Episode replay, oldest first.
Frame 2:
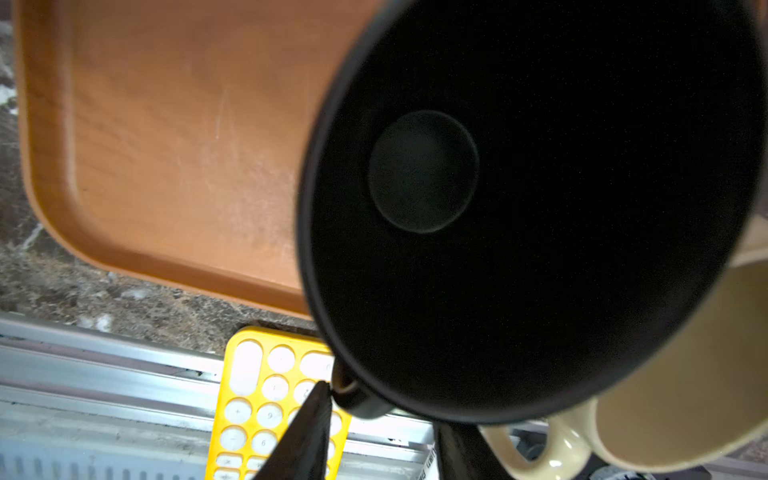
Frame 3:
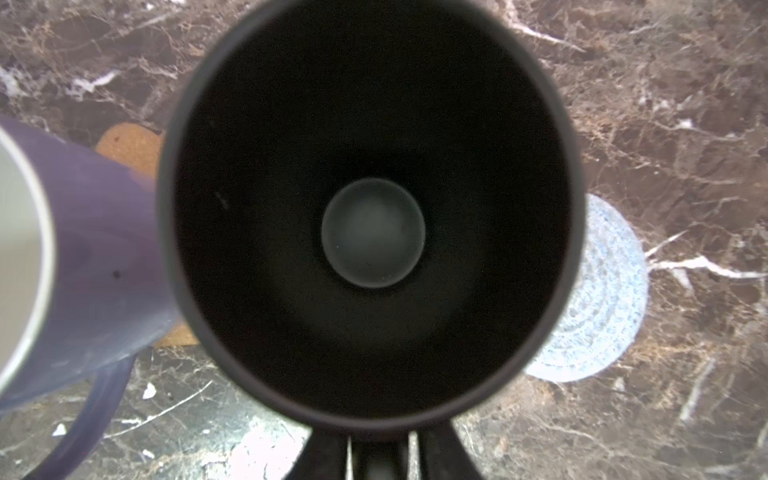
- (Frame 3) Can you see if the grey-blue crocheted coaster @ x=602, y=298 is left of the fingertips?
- nope
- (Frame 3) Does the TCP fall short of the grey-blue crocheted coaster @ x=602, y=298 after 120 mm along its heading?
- nope
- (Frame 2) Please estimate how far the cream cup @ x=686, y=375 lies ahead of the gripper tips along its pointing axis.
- Along the tool axis, the cream cup @ x=686, y=375 sits beyond the tool tip by 15 mm.
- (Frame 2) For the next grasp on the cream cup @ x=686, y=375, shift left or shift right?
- In the photo, the cream cup @ x=686, y=375 is found to the right of the gripper.
